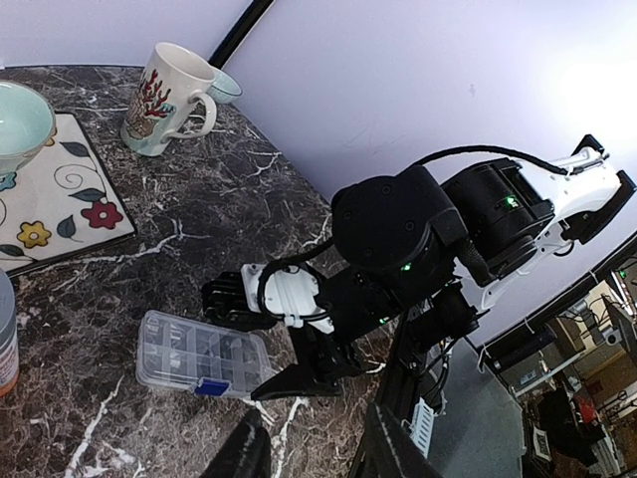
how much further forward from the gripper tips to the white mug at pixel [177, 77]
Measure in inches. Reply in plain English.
In the gripper's forward direction, the gap from the tips to the white mug at pixel [177, 77] measures 13.1 in.
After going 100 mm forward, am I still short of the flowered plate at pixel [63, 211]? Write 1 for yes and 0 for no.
1
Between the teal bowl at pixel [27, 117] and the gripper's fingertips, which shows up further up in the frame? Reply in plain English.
The teal bowl at pixel [27, 117] is further up in the frame.
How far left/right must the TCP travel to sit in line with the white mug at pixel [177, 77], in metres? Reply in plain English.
The left-right offset of the white mug at pixel [177, 77] with respect to the end effector is 0.160 m to the left.
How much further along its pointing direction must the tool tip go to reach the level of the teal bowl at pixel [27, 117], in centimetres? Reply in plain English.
Measured along the approach axis, the fingertips are short of the teal bowl at pixel [27, 117] by 21.5 cm.
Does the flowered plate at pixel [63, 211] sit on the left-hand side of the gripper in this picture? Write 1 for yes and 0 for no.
1
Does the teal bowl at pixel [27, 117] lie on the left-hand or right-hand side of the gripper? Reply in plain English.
To line up with the teal bowl at pixel [27, 117], the gripper must shift left.
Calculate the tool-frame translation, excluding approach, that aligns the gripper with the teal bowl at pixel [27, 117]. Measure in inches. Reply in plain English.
The alignment correction needed for the teal bowl at pixel [27, 117] in the gripper frame is 11.5 in to the left and 4.0 in up.
